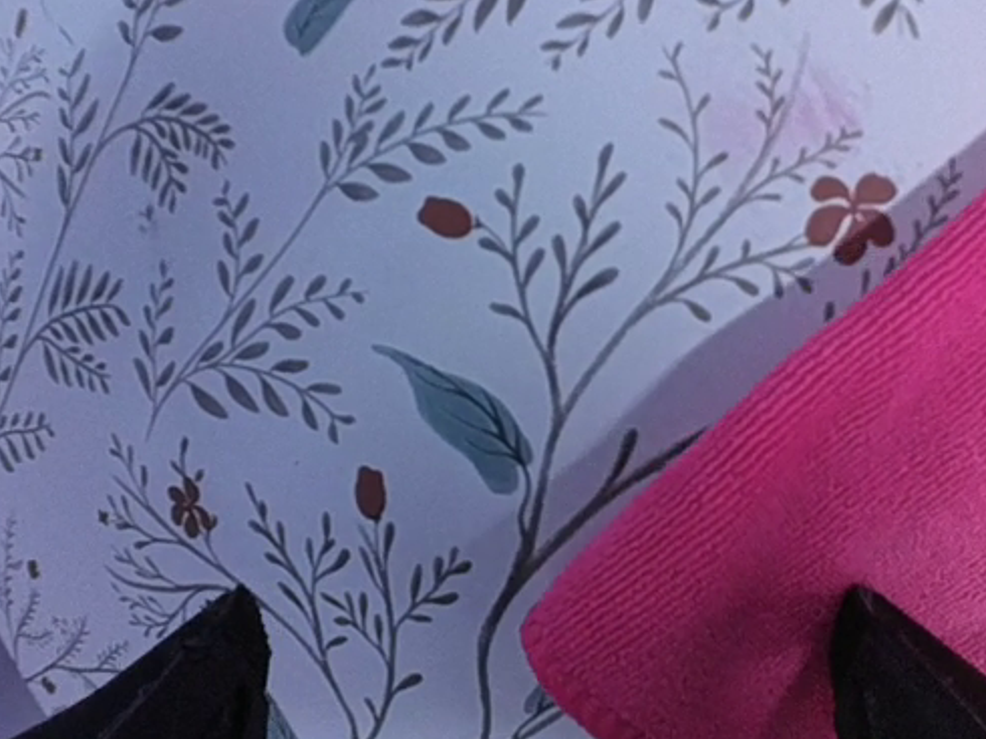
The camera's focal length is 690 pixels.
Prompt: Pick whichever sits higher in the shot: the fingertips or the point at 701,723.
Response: The fingertips.

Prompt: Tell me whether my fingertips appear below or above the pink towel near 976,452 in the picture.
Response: Below.

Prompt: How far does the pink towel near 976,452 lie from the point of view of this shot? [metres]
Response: About 0.08 m.

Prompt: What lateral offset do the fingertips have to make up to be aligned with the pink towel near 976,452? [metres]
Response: Right 0.06 m.

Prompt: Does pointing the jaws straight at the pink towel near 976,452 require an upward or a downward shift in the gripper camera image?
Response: Up.

